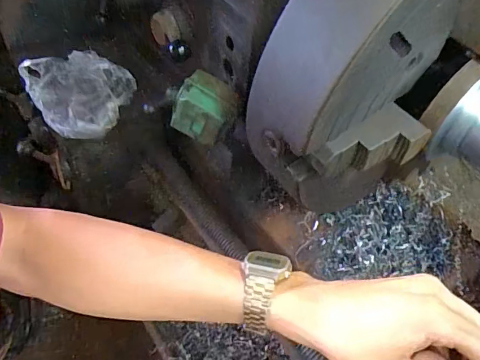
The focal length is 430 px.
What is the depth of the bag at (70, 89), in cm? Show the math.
Endpoints: (24, 87), (137, 87)
Physical span ≈ 23.4 cm
Apparent span = 137 − 24 = 113 px
Distance from the camera = focal length × physical span / apparent span = 430 × 23.4 / 113 = 89.0 cm
